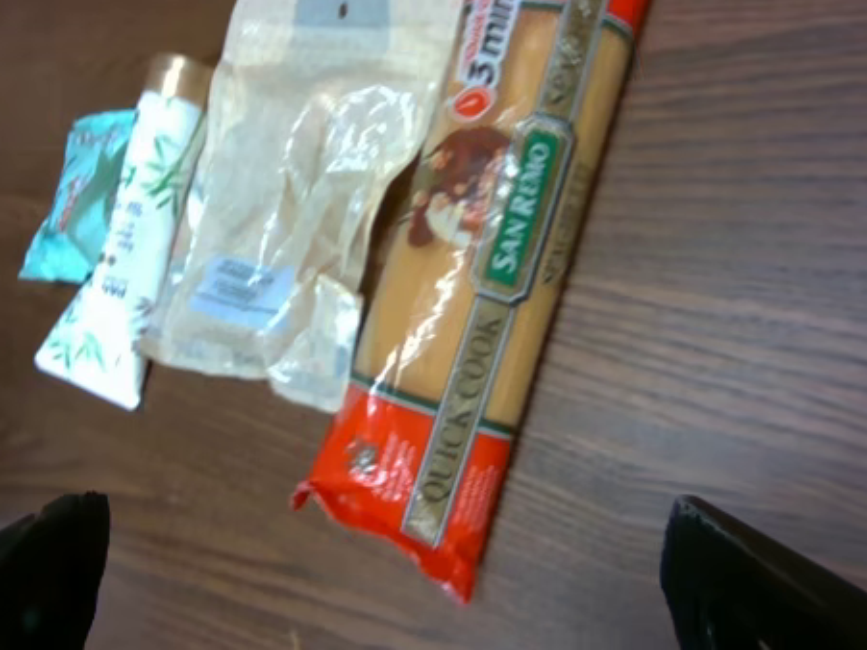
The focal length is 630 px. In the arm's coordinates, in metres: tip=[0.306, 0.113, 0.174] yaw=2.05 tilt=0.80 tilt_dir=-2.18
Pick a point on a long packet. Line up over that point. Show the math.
Long packet: at (414, 456)
Spot straight below the gripper: (580, 492)
Gap right in the image ≈ -0.058 m
Gap up in the image ≈ 0.013 m
Image right, in the arm's axes = (cos(yaw), sin(yaw)) = (cos(2.05), sin(2.05)) = (-0.461, 0.887)
Image up, in the arm's axes = (-sin(yaw), cos(yaw)) = (-0.887, -0.461)
Move = gap right · image right + gap up · image up = -0.058 · (-0.461, 0.887) + 0.013 · (-0.887, -0.461) = (0.015, -0.057) m
New position = tip + move = (0.306, 0.113) + (0.015, -0.057) = (0.321, 0.056) m
Distance to move = √(0.015² + (-0.057)²) = 0.059 m
Lined up to begin with (within 0.02 m)? 0.059 ≥ 0.02, so no
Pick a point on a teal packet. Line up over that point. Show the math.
Teal packet: at (68, 243)
Spot straight below the gripper: (580, 492)
Gap right in the image ≈ -0.299 m
Gap up in the image ≈ 0.146 m
Image right, in the arm's axes = (cos(yaw), sin(yaw)) = (cos(2.05), sin(2.05)) = (-0.461, 0.887)
Image up, in the arm's axes = (-sin(yaw), cos(yaw)) = (-0.887, -0.461)
Move = gap right · image right + gap up · image up = -0.299 · (-0.461, 0.887) + 0.146 · (-0.887, -0.461) = (0.008, -0.333) m
New position = tip + move = (0.306, 0.113) + (0.008, -0.333) = (0.314, -0.220) m
Distance to move = √(0.008² + (-0.333)²) = 0.333 m
Lined up to begin with (within 0.02 m)? 0.333 ≥ 0.02, so no
